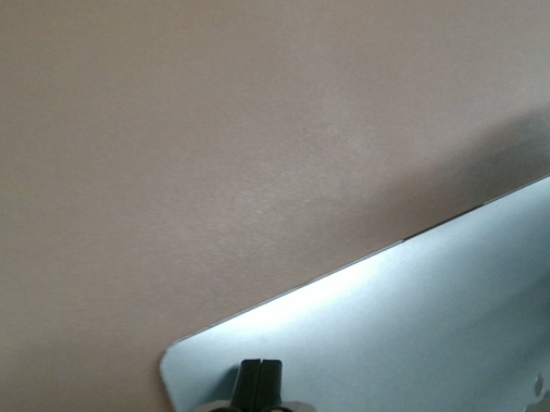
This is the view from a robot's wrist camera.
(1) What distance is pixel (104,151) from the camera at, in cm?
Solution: 18.9 cm
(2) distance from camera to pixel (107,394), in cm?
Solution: 16.7 cm
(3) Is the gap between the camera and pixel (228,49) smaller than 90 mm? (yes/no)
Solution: No
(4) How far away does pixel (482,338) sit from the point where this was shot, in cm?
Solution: 20.1 cm
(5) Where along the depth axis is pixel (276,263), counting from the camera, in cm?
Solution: 19.4 cm
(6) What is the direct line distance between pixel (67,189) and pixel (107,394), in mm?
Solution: 86 mm
